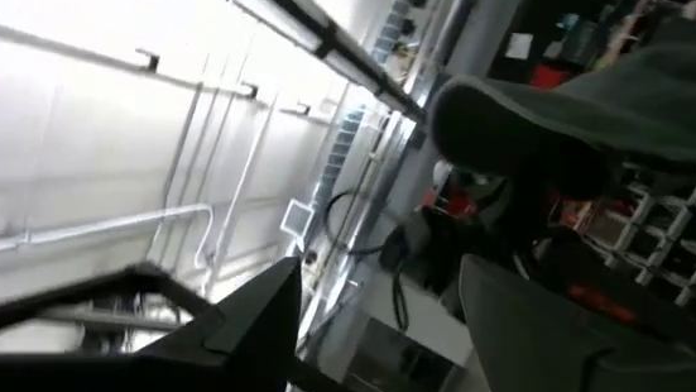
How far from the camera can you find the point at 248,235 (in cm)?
386.6

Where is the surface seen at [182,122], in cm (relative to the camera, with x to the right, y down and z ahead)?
(-106.4, -47.4, 260.4)

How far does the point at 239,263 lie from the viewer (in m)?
3.949

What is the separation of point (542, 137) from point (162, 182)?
2.721 meters

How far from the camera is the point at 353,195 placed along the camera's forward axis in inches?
204.50

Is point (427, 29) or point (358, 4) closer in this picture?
point (358, 4)

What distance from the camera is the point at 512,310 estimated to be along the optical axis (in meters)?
0.079

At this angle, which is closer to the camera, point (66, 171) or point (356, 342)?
point (66, 171)

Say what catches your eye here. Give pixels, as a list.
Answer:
- hat (590, 111)

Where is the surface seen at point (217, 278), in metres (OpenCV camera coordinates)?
(-1.145, 0.727, 3.551)

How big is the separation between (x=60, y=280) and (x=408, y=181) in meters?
4.086

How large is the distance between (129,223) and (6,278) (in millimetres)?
662

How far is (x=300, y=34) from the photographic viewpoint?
6.180 ft

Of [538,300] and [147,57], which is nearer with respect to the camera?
[538,300]

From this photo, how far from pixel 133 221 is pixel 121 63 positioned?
3.174ft

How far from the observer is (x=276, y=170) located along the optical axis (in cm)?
382.5

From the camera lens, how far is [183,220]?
3.042 metres

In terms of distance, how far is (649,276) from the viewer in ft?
6.305
